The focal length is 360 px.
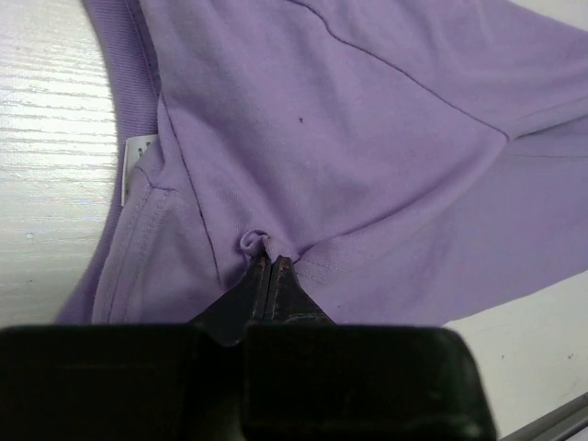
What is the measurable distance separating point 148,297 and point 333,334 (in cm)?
12.8

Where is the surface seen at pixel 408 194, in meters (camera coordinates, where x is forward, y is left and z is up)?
(0.207, -0.070, 0.017)

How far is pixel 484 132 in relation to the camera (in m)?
0.233

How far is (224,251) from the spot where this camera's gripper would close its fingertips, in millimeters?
22

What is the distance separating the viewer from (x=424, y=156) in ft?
0.682

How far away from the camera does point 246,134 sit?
0.151 metres

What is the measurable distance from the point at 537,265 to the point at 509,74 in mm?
151

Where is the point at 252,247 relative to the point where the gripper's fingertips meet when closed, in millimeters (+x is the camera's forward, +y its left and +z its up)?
(4, 9, 7)

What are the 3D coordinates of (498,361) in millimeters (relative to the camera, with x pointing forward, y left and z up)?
(280, -166, -108)

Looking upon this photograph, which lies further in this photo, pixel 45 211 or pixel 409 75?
pixel 409 75

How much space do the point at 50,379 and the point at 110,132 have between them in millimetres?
134

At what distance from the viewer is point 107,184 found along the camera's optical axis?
0.146m

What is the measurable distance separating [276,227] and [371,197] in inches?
2.36

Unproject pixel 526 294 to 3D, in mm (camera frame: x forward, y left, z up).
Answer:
(288, -194, -57)

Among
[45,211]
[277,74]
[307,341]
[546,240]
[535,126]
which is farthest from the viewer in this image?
[546,240]

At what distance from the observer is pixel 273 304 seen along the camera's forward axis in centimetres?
9.3

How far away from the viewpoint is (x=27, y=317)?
5.25 inches

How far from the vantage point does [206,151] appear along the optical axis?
0.488 feet

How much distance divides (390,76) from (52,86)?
6.21 inches

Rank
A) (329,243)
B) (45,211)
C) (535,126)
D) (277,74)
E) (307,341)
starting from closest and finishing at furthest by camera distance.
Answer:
(307,341) → (45,211) → (277,74) → (329,243) → (535,126)

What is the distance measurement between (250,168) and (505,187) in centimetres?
20.9

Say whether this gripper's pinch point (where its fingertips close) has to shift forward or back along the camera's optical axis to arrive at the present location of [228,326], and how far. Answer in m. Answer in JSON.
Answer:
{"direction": "back", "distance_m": 0.071}

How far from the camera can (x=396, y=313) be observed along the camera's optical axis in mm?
216

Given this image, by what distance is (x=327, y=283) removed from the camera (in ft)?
0.612

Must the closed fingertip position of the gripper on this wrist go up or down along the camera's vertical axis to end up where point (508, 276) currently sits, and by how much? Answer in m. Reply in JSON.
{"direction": "down", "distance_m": 0.023}

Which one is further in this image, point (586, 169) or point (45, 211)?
point (586, 169)
